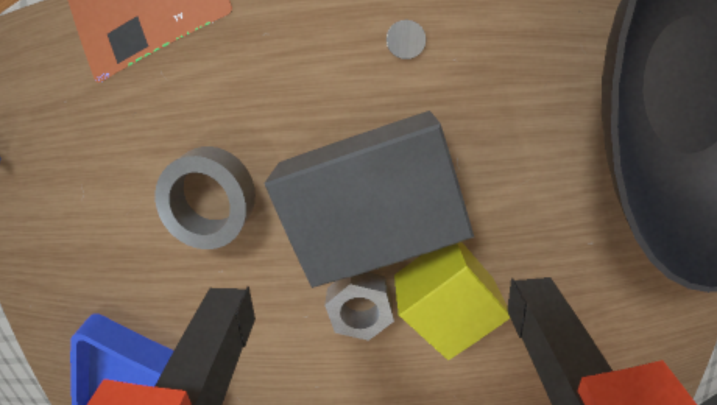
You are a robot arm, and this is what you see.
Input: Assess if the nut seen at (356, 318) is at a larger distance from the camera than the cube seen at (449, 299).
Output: yes
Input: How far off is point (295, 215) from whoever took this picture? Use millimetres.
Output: Maybe 186 mm.
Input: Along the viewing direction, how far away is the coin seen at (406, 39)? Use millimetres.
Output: Around 191 mm.
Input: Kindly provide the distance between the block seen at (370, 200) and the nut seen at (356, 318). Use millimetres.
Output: Estimated: 85 mm.
